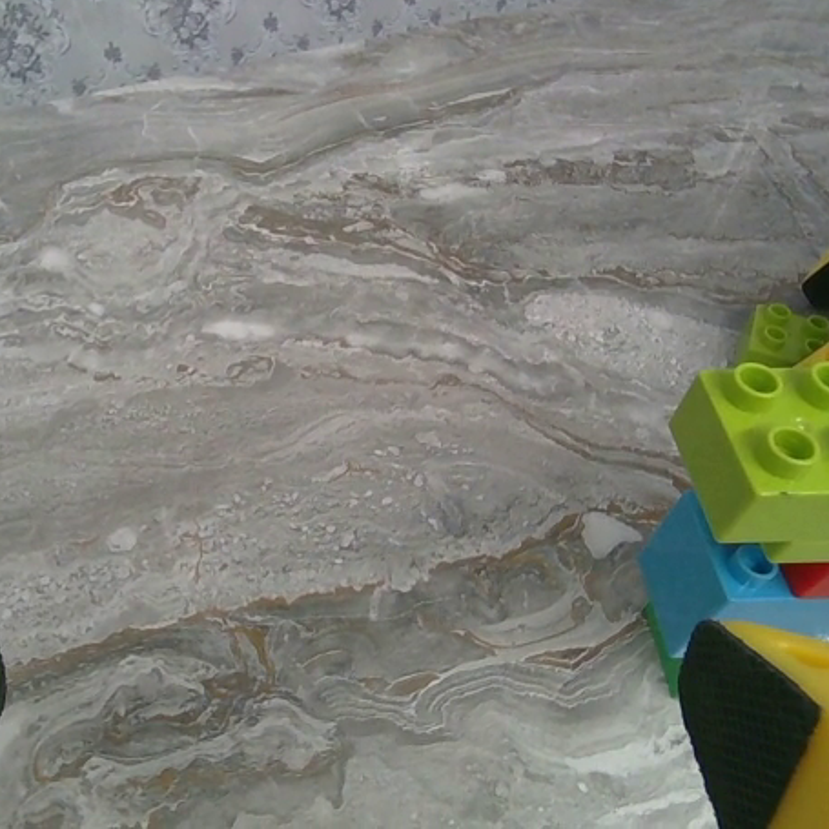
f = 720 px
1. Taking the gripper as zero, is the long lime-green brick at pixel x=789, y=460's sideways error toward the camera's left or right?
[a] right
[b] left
[a] right
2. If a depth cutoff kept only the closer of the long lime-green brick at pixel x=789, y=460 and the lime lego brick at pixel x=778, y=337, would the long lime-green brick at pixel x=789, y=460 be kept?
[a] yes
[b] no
[a] yes
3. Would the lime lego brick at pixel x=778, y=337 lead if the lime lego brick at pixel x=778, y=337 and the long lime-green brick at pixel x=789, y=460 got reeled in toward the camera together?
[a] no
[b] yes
[a] no
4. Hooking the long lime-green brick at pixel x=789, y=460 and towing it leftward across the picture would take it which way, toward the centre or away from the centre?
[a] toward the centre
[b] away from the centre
[a] toward the centre
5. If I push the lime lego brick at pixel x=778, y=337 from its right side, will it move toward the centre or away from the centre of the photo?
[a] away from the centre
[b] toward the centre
[b] toward the centre
